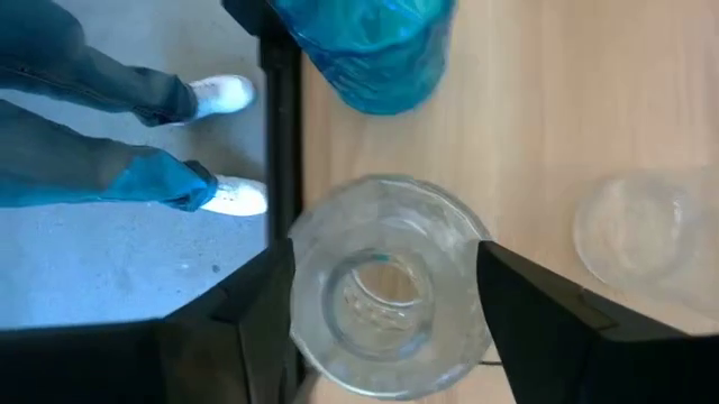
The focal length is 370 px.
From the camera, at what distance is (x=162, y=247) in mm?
1174

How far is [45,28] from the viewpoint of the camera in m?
0.636

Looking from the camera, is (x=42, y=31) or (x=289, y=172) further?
(x=42, y=31)

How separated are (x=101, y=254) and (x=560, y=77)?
4.689 feet

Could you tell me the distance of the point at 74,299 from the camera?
122.6 centimetres

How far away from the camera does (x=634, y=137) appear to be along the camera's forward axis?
17.6 cm

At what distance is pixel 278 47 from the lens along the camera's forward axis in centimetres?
24.2

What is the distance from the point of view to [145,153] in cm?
78.6

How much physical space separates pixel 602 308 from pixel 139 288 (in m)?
1.382

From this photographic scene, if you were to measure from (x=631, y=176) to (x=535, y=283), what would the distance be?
143 mm

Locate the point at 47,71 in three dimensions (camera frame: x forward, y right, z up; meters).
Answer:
(0.685, -0.591, 0.246)

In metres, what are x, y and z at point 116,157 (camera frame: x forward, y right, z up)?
(0.721, -0.485, 0.086)

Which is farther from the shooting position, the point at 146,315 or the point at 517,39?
the point at 146,315

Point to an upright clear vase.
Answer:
[382,285]

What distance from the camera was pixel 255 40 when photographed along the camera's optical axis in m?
1.146

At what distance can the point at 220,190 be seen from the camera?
3.343 ft

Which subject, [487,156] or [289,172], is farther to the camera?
[289,172]

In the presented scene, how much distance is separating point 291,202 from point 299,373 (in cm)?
11.8
